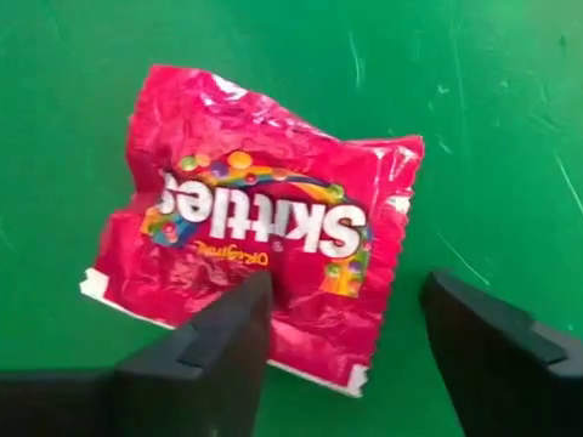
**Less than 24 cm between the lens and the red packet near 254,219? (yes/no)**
Yes.

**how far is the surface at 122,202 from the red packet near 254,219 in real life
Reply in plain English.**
4.2 cm or so.

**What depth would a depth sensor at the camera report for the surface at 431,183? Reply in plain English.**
It's about 11.1 cm away.

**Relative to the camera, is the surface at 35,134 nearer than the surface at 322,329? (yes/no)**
No.

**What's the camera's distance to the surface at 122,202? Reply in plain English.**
The depth is 11.9 cm.

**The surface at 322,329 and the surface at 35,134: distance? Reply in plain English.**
Best guess: 10.5 cm.

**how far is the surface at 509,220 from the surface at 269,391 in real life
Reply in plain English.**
Close to 8.2 cm.

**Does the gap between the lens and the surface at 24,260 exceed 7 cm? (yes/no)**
Yes.

